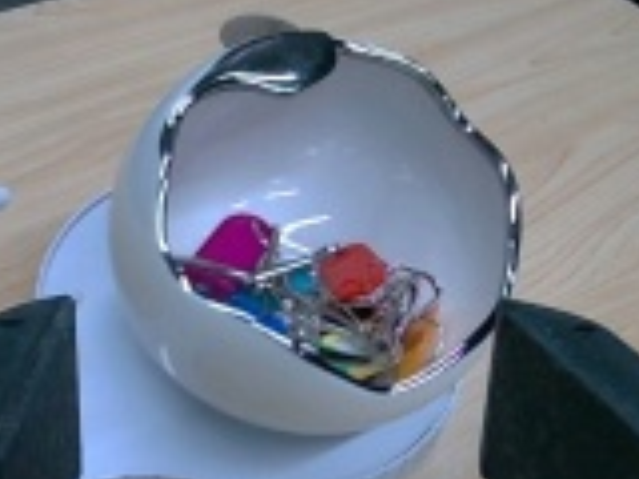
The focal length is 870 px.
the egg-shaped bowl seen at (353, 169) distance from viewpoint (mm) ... 339
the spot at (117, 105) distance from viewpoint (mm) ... 429
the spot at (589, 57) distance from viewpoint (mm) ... 550
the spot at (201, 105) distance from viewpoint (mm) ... 271
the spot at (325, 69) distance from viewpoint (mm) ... 278
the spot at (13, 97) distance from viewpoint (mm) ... 418
